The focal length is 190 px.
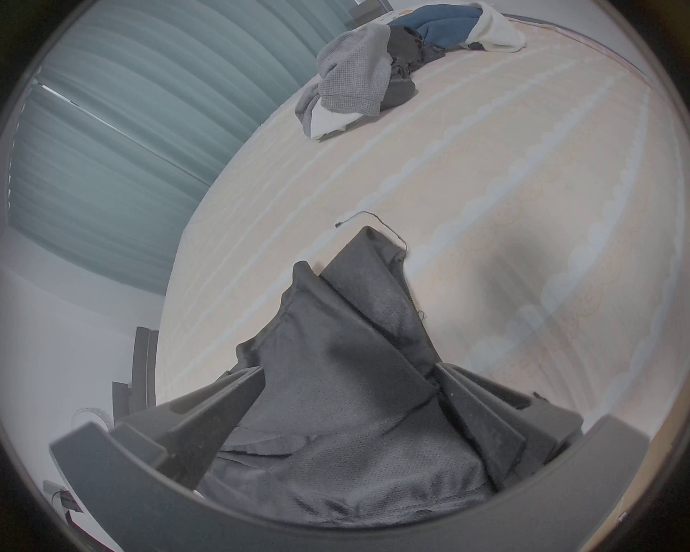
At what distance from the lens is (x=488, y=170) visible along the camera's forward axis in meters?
0.114

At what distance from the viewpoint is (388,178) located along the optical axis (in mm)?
167

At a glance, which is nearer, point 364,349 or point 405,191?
point 364,349

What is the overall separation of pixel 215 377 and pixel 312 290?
0.803ft

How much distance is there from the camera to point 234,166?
2.340 feet

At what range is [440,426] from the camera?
0.074 m

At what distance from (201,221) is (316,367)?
0.893m

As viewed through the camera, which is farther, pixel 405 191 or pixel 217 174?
pixel 217 174

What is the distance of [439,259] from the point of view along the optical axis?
4.72 inches

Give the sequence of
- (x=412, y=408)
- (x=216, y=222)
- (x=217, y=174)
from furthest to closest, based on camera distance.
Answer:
(x=217, y=174) → (x=216, y=222) → (x=412, y=408)

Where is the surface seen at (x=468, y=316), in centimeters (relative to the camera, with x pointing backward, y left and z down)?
(-9.9, -7.5, 2.4)

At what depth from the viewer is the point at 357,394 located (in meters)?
0.113

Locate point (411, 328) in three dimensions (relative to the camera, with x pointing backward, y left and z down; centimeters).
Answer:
(-10.8, -4.1, 3.2)

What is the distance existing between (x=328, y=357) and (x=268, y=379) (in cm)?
7.7

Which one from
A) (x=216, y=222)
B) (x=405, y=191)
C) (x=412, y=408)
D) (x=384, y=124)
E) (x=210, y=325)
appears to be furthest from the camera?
(x=216, y=222)

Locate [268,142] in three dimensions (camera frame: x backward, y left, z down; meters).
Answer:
(-0.495, 0.243, -0.430)

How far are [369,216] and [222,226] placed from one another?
0.444 m

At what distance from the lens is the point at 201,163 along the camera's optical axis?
3.426ft

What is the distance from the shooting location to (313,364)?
14.1 cm

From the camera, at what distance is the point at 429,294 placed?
0.383 ft

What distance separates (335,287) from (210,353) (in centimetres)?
27.7

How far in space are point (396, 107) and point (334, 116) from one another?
0.298 ft

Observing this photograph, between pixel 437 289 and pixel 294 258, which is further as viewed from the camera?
pixel 294 258
